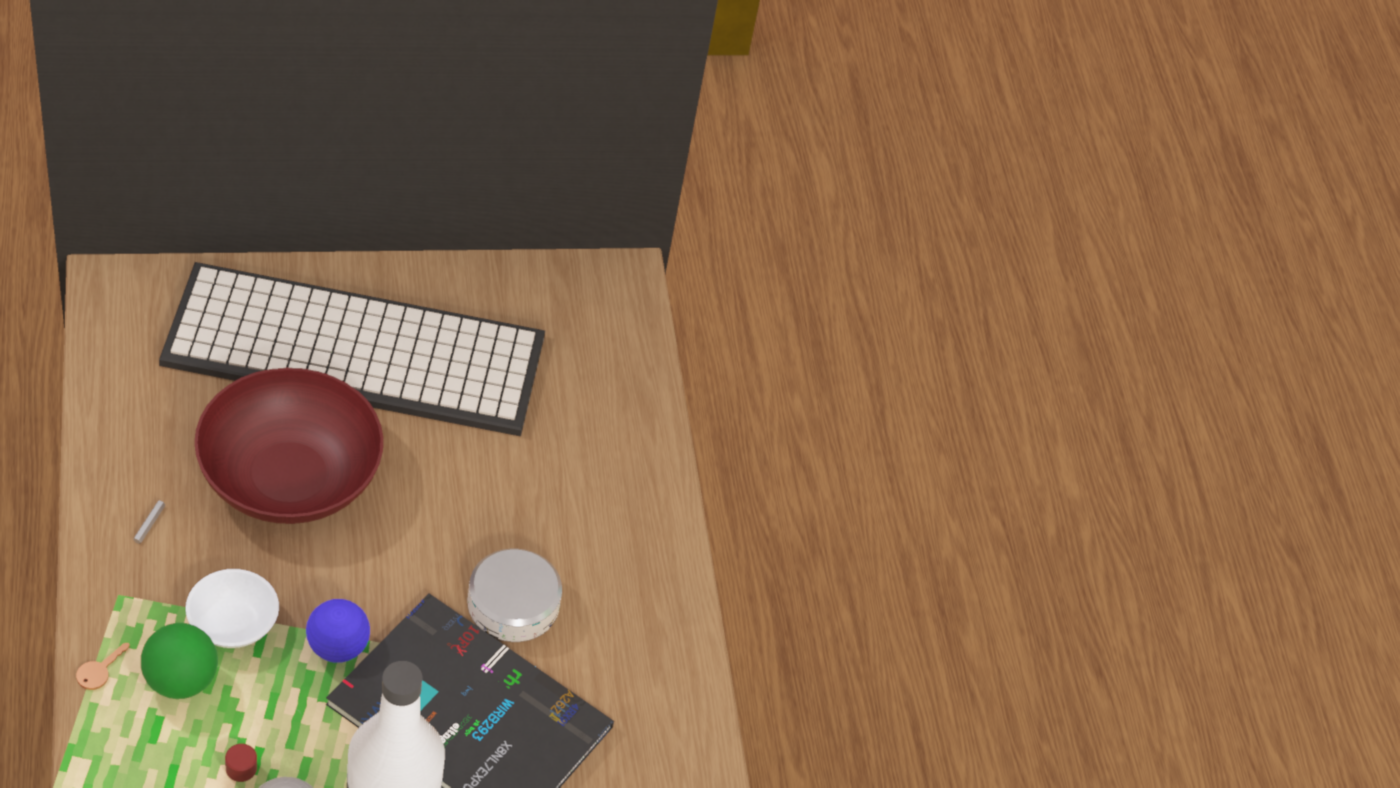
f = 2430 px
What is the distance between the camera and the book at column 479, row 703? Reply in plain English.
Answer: Measured from the camera, the book at column 479, row 703 is 2.17 meters away.
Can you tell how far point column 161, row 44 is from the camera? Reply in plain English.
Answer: The camera is separated from point column 161, row 44 by 2.23 meters.
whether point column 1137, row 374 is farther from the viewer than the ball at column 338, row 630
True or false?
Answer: true
